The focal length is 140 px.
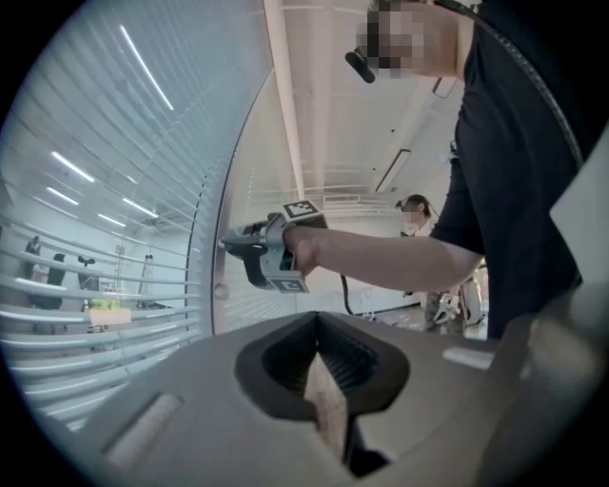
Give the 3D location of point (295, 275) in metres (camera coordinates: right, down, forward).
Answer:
(-0.019, 0.045, 0.191)

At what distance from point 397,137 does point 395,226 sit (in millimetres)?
2416

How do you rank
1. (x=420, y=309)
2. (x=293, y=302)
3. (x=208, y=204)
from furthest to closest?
(x=420, y=309) → (x=293, y=302) → (x=208, y=204)

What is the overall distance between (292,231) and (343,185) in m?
3.646

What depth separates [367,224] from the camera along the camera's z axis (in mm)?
3768

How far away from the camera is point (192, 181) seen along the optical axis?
0.668ft

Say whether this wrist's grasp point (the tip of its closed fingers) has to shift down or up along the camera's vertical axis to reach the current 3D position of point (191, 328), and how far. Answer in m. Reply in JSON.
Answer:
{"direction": "down", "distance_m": 0.086}

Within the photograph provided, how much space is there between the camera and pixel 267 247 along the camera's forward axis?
9.11 inches

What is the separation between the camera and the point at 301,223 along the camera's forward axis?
0.788ft

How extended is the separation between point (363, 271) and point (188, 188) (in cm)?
31.8

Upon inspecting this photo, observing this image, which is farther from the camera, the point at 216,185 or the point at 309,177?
the point at 309,177

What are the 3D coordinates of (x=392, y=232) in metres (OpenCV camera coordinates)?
(2.308, -0.270, 3.668)

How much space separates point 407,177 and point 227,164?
3.900m

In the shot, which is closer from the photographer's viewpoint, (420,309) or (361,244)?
(361,244)

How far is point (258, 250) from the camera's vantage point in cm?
25.3

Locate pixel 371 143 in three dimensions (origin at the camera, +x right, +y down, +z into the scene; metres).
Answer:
(1.161, -1.859, 2.252)

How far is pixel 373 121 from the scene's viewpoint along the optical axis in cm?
181.0

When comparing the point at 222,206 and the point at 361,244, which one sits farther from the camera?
the point at 222,206

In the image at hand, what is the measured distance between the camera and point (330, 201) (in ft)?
11.057

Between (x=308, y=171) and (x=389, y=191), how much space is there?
7.151 feet

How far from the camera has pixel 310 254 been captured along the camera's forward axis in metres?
0.219

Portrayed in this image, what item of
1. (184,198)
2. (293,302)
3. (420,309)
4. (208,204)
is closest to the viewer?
(184,198)

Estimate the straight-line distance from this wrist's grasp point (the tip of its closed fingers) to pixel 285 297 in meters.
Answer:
0.816

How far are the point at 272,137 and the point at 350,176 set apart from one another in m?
2.895

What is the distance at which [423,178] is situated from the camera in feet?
9.376

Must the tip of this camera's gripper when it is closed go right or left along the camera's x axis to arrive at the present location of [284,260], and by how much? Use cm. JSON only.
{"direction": "left", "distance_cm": 4.6}

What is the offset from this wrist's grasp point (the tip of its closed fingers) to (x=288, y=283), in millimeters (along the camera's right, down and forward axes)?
(-38, 8, 94)
